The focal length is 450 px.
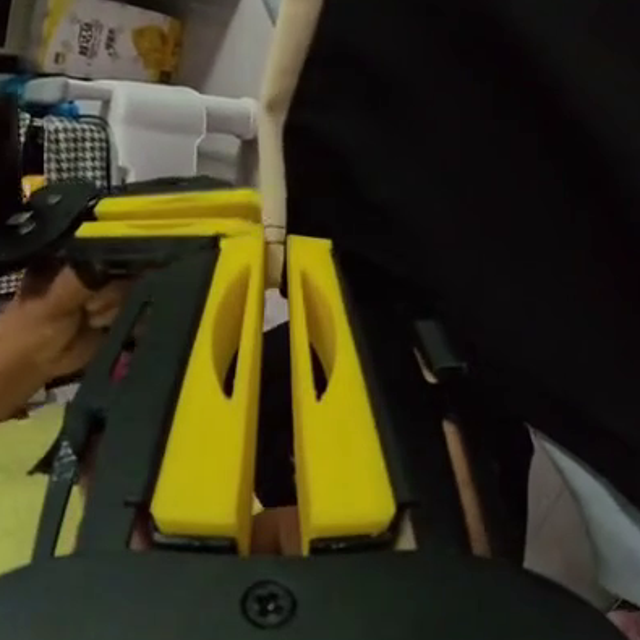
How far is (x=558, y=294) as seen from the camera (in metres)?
0.194

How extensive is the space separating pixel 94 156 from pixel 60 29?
0.661 m

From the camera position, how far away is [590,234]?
0.582ft

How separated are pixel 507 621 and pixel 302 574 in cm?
2.7

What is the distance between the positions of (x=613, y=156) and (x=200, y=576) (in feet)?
0.659

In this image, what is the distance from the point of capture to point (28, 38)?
47.72 inches

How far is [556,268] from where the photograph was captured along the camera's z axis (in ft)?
0.626

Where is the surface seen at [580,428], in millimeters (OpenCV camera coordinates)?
(132, 57, 209)

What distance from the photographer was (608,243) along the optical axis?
17.4 centimetres

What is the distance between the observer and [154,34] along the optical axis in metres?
1.474

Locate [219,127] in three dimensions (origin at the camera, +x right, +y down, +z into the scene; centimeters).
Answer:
(-30.9, -59.5, 129.3)

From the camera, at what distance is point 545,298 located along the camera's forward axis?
0.198 m

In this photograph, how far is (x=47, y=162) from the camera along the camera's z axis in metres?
0.944

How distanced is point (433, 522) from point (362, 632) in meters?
0.022

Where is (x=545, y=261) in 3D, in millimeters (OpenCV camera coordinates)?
(103, -24, 193)

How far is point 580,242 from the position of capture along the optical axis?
0.594 feet
